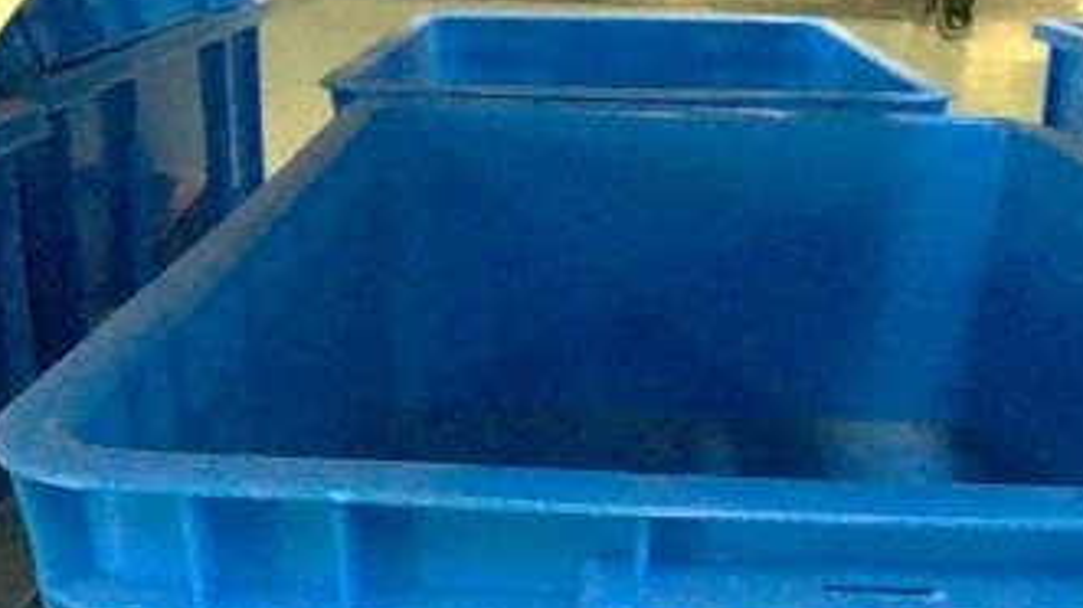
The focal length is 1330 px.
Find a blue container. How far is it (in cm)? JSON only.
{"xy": [741, 50], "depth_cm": 102.6}
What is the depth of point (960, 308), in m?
0.636
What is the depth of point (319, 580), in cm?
23.4
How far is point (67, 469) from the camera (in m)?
0.224
